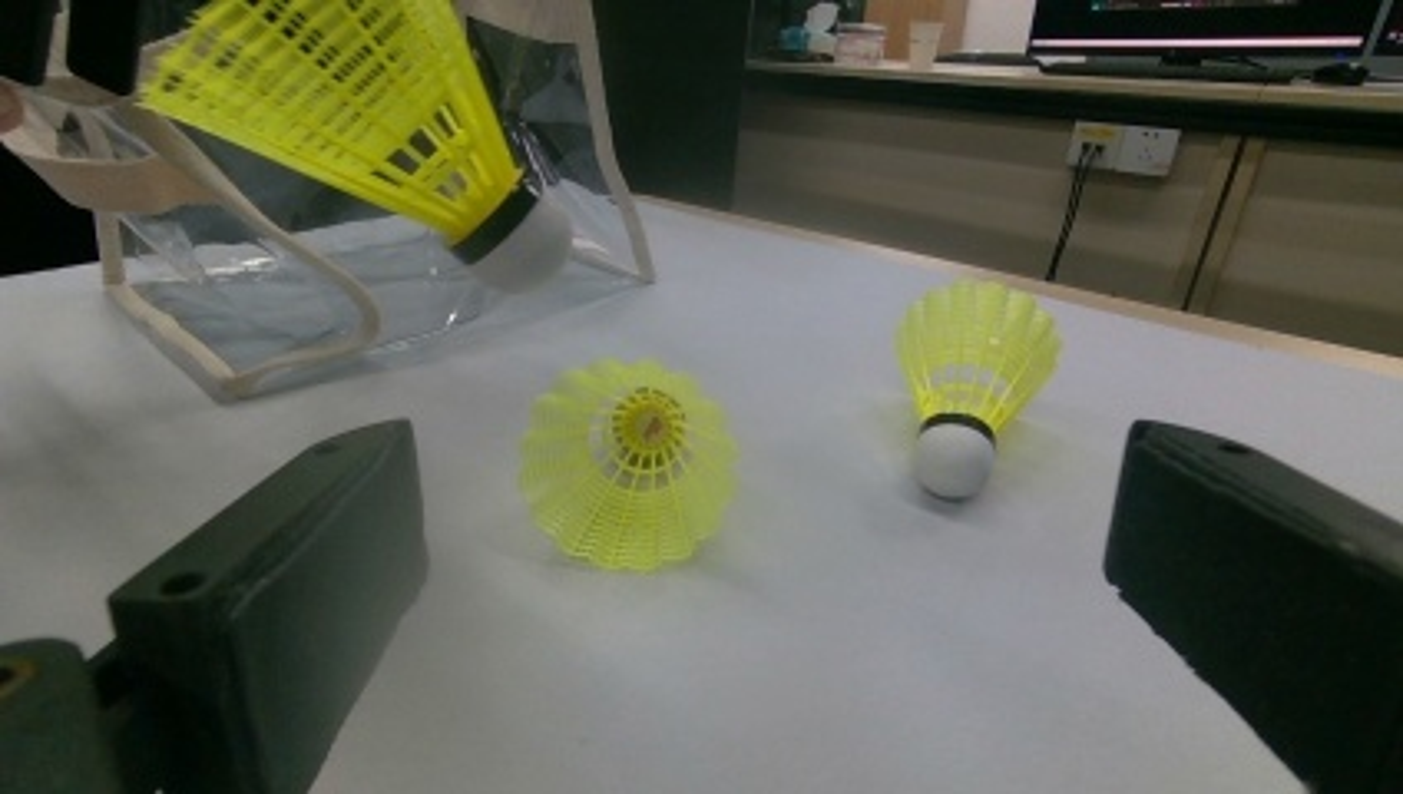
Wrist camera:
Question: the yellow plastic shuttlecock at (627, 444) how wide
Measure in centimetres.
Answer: 6.4

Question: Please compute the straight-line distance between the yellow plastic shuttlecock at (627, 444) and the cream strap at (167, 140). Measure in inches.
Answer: 7.3

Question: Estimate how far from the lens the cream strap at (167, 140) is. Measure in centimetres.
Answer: 24.1

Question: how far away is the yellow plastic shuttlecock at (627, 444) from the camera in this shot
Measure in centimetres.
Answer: 25.1

